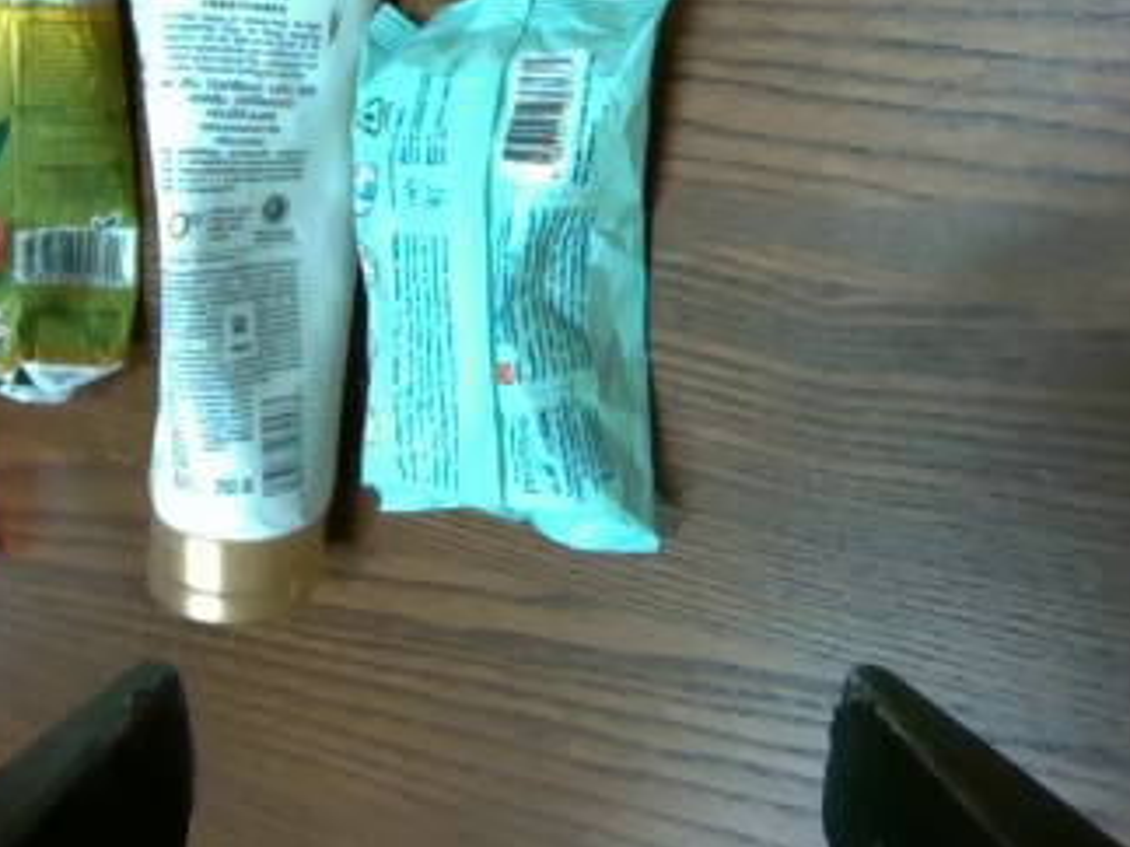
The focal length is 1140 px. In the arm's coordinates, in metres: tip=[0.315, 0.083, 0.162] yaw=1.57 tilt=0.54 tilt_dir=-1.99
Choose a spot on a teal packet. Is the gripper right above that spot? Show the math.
Teal packet: at (502, 89)
Spot straight below the gripper: (893, 324)
Gap right in the image ≈ -0.080 m
Gap up in the image ≈ 0.048 m
Image right, in the arm's axes = (cos(yaw), sin(yaw)) = (cos(1.57), sin(1.57)) = (0.001, 1.000)
Image up, in the arm's axes = (-sin(yaw), cos(yaw)) = (-1.000, 0.001)
Move = gap right × image right + gap up × image up = -0.080 × (0.001, 1.000) + 0.048 × (-1.000, 0.001) = (-0.048, -0.080) m
New position = tip + move = (0.315, 0.083) + (-0.048, -0.080) = (0.267, 0.003) m
Distance to move = √((-0.048)² + (-0.080)²) = 0.093 m
Lined up (within 0.02 m)? 0.093 ≥ 0.02, so no
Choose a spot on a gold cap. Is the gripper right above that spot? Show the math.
Gold cap: at (229, 582)
Spot straight below the gripper: (893, 324)
Gap right in the image ≈ -0.152 m
Gap up in the image ≈ -0.077 m
Image right, in the arm's axes = (cos(yaw), sin(yaw)) = (cos(1.57), sin(1.57)) = (0.001, 1.000)
Image up, in the arm's axes = (-sin(yaw), cos(yaw)) = (-1.000, 0.001)
Move = gap right × image right + gap up × image up = -0.152 × (0.001, 1.000) + (-0.077) × (-1.000, 0.001) = (0.077, -0.152) m
New position = tip + move = (0.315, 0.083) + (0.077, -0.152) = (0.392, -0.069) m
Distance to move = √(0.077² + (-0.152)²) = 0.170 m
Lined up (within 0.02 m)? 0.170 ≥ 0.02, so no
